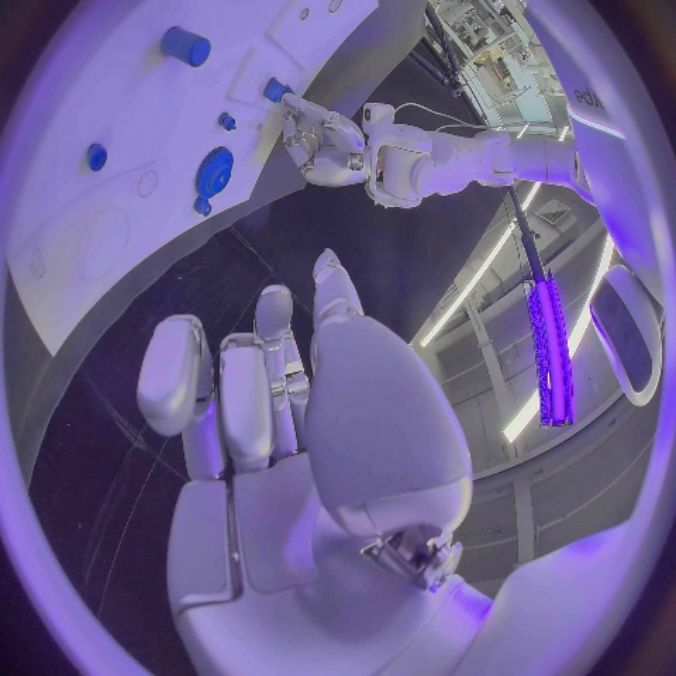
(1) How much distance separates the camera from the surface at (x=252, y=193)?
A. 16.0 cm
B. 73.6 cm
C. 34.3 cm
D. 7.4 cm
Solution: C
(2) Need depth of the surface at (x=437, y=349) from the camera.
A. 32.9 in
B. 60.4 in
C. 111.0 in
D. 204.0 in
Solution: C
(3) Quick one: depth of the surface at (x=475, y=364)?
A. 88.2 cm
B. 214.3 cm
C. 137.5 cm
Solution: B
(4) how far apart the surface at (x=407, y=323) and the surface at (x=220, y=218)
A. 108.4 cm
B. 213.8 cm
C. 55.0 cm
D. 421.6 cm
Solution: A
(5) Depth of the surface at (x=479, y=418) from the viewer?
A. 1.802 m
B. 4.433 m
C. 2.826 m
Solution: A
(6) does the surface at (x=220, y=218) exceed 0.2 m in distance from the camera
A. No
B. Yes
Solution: B
